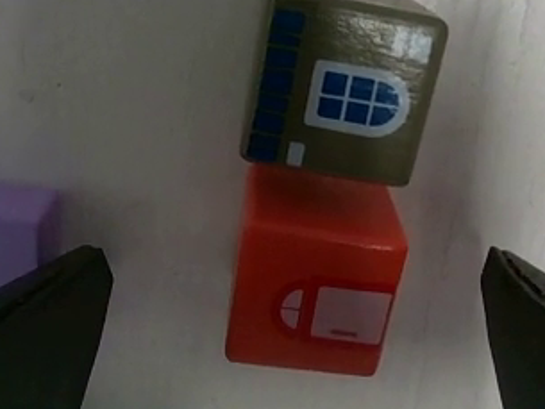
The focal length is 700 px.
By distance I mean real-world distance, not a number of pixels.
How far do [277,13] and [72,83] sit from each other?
0.053 m

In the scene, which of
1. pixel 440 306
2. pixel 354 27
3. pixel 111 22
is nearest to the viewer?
pixel 354 27

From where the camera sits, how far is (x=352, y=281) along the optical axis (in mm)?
125

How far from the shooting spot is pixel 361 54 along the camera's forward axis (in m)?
0.109

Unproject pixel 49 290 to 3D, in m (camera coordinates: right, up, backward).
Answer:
(-0.038, -0.015, -0.123)

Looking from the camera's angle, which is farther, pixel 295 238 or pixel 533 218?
pixel 533 218

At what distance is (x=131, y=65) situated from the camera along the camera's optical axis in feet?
0.456

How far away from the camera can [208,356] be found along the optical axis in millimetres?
167

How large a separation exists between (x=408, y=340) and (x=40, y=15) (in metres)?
0.106

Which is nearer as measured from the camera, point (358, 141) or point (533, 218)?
point (358, 141)

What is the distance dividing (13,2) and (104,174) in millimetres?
37

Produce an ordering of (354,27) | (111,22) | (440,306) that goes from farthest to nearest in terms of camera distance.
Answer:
(440,306), (111,22), (354,27)

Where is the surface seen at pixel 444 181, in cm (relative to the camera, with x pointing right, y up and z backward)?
(3.7, 0.5, -14.8)

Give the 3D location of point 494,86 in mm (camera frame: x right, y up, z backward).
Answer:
(45, 24, -140)

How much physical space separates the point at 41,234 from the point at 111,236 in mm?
17

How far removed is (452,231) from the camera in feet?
0.503

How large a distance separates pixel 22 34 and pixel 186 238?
53 millimetres

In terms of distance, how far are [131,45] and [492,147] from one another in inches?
3.02

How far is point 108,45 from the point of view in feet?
0.452

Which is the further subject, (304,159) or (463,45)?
(463,45)

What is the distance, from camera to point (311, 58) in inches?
4.30

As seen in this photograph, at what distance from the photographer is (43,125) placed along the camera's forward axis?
14.4cm

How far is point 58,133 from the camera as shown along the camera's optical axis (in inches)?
5.71
